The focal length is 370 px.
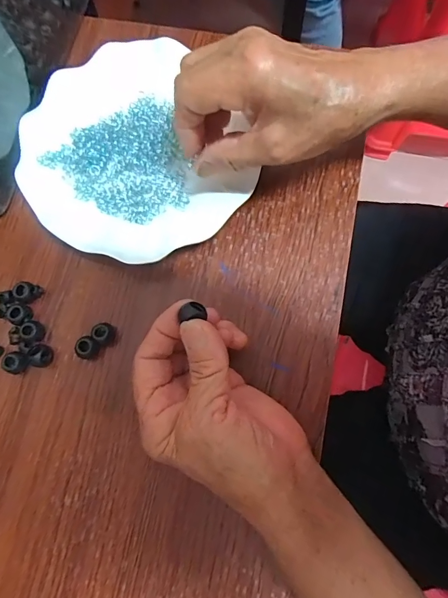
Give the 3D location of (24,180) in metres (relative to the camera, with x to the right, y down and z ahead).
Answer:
(-0.150, -0.090, 0.276)

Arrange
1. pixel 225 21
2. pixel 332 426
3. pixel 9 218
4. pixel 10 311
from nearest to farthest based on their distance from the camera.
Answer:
pixel 10 311 < pixel 9 218 < pixel 332 426 < pixel 225 21

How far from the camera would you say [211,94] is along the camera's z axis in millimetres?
197

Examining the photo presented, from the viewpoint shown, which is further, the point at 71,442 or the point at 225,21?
the point at 225,21

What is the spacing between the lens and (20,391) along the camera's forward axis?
0.26 metres

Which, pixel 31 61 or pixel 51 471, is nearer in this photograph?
pixel 51 471

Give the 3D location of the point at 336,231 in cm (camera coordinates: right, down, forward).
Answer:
(8.5, -5.1, 27.8)

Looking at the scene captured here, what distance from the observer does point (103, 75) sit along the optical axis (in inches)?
11.84

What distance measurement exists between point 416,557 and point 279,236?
0.32m

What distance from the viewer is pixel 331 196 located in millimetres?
285

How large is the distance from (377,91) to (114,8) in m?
1.24

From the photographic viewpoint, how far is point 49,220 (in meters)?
0.27

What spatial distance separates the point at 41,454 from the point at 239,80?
25.8 centimetres

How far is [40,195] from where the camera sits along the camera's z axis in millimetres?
274

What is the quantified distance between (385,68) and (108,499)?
1.021 feet

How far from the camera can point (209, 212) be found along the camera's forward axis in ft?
0.88

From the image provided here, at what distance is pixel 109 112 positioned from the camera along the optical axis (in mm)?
299

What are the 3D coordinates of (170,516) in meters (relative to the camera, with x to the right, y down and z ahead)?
(-0.034, 0.137, 0.232)

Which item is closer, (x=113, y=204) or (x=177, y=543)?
(x=177, y=543)

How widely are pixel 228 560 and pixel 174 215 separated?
23.2cm

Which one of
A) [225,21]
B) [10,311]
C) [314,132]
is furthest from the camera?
[225,21]

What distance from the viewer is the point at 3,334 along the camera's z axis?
0.27m

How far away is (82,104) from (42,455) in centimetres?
26.7
